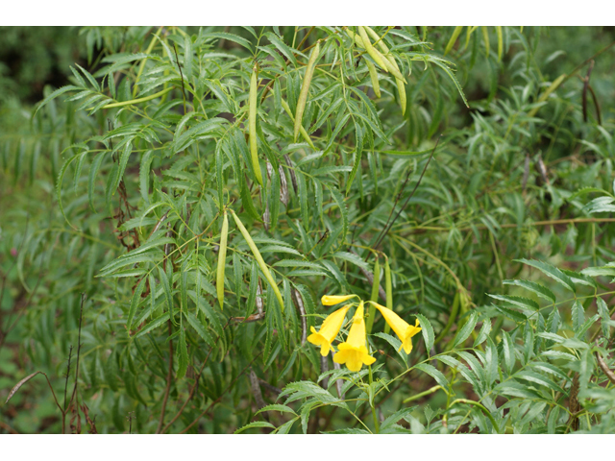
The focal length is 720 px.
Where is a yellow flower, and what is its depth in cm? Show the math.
Location: (355, 345)
Edge pixels: (351, 371), (361, 301)
Span in pixels = √((361 − 351)² + (371 − 301)²) = 71 px
True span ≈ 6.5 cm
Distance from the camera = focal length × true span / span in pixels = 720 × 6.5 / 71 = 65.9 cm
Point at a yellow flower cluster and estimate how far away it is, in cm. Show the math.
Location: (356, 332)
Edge pixels: (307, 336), (420, 329)
Span in pixels = √((420 − 307)² + (336 − 329)²) = 113 px
True span ≈ 10.4 cm
Distance from the camera = focal length × true span / span in pixels = 720 × 10.4 / 113 = 66.3 cm
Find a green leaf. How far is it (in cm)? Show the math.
Location: (551, 273)
Edge pixels: (515, 259), (576, 287)
Span in pixels = √((576 − 515)² + (287 − 259)²) = 67 px
True span ≈ 6.5 cm
Distance from the camera = focal length × true span / span in pixels = 720 × 6.5 / 67 = 69.9 cm
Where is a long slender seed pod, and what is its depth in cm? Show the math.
Location: (254, 125)
Edge pixels: (252, 69), (260, 184)
Span in pixels = √((260 − 252)² + (184 − 69)²) = 115 px
True span ≈ 11.0 cm
Distance from the camera = focal length × true span / span in pixels = 720 × 11.0 / 115 = 68.9 cm
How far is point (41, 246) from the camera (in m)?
1.161
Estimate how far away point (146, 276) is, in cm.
72.8
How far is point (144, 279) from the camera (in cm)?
72.5
